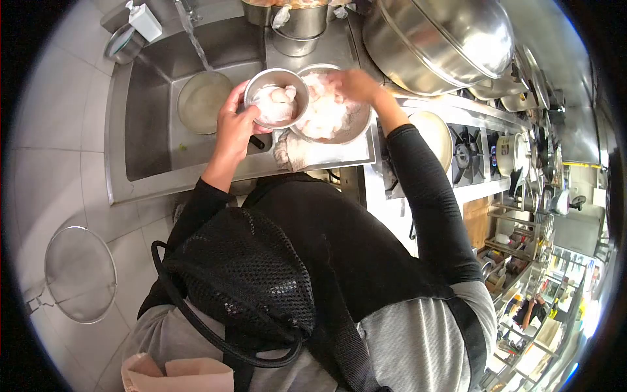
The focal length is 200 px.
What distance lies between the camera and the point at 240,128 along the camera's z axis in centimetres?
29.6

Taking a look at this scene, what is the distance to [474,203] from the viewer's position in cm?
173.5

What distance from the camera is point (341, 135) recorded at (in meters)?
0.499

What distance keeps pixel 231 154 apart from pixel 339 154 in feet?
1.081

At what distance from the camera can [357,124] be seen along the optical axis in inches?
19.71

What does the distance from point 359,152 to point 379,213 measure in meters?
0.255

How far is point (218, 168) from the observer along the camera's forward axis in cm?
29.9

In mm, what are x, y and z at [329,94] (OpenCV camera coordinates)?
(36, -269, 473)

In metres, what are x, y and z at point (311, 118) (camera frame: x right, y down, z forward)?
(-0.008, -0.198, 0.468)

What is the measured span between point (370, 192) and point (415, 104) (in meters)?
0.567

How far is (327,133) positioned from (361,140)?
0.419 ft

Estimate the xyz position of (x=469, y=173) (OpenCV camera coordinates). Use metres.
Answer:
(0.782, -0.131, 0.796)

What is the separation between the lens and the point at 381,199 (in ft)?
2.310

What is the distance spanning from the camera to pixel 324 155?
538 mm

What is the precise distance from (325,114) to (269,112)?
0.538ft

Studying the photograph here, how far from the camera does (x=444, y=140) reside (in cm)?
64.2

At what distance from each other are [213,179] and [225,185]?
2.9 cm

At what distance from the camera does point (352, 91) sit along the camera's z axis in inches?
14.46
